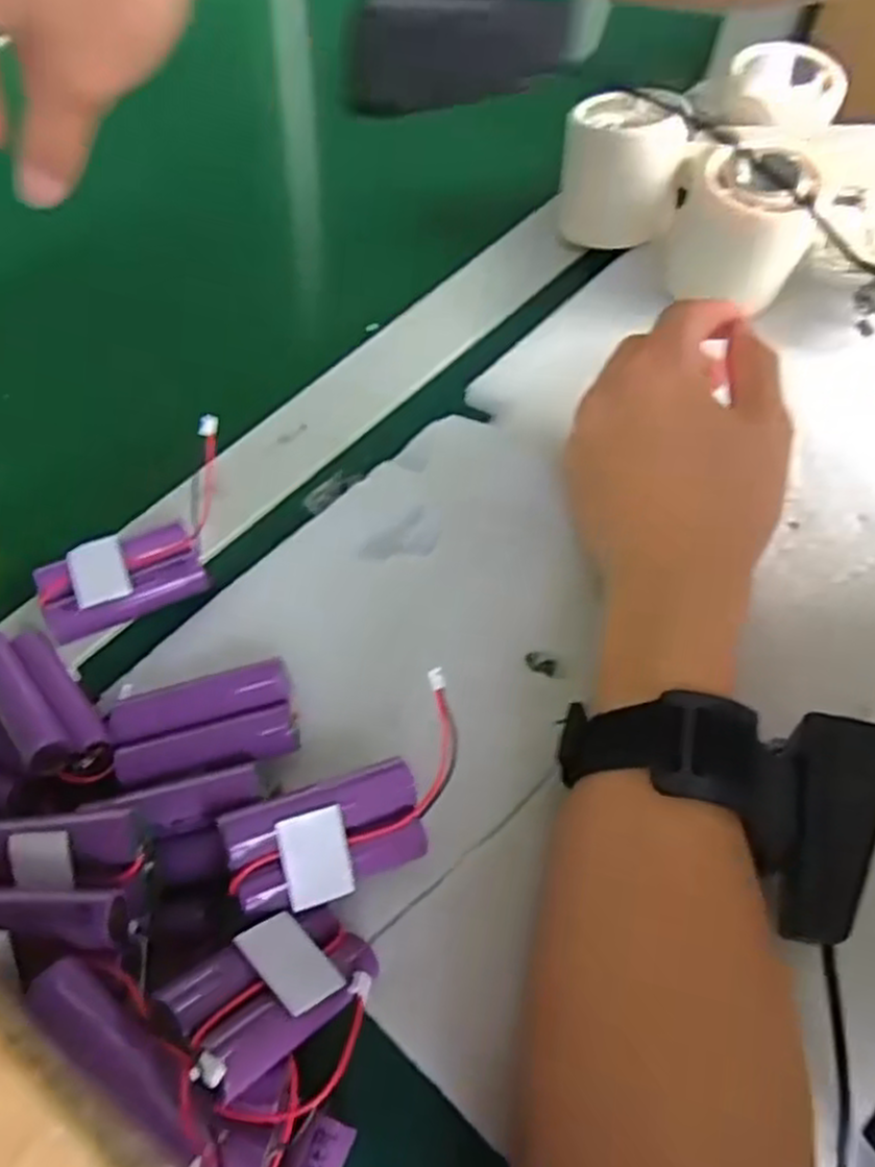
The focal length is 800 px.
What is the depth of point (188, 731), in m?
0.29
